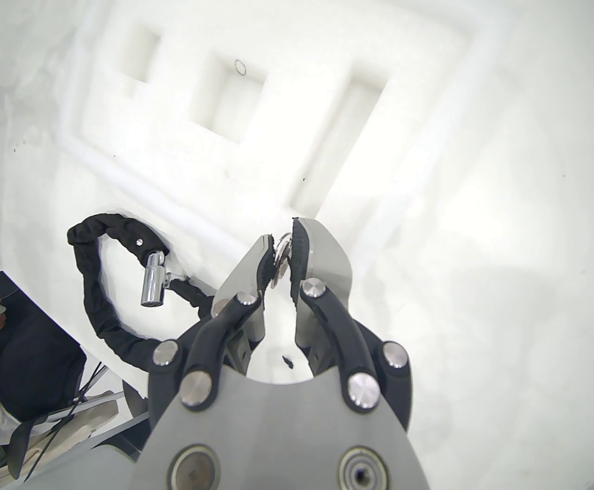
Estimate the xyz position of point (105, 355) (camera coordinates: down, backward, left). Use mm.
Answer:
(170, -313, 258)

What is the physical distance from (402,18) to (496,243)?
15.8cm

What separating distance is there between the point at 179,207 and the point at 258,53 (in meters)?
0.124

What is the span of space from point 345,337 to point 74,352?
791mm

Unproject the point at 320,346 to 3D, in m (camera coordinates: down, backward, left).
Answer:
(0.038, -0.077, -0.013)

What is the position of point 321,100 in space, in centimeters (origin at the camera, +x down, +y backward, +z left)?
(-8.8, -13.7, -2.4)

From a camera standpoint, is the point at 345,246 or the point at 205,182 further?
the point at 205,182

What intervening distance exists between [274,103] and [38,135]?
343 mm

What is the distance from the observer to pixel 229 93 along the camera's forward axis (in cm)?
15.6

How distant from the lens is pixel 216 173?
0.166 metres

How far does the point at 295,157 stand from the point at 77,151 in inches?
7.99

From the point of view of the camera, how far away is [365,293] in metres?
0.184

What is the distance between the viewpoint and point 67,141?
19.7 cm

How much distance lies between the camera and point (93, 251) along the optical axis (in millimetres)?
262

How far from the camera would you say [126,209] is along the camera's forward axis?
0.804 feet

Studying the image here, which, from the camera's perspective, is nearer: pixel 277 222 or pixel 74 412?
pixel 277 222

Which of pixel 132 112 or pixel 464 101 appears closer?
pixel 464 101

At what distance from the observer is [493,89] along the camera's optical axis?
13.0 cm

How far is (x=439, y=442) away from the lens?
0.186 metres

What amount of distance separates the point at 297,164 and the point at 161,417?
14.0 centimetres

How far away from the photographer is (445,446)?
18.5 centimetres

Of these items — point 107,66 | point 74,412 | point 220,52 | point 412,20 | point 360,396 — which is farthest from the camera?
point 74,412

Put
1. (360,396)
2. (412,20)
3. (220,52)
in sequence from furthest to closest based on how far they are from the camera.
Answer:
(220,52), (412,20), (360,396)
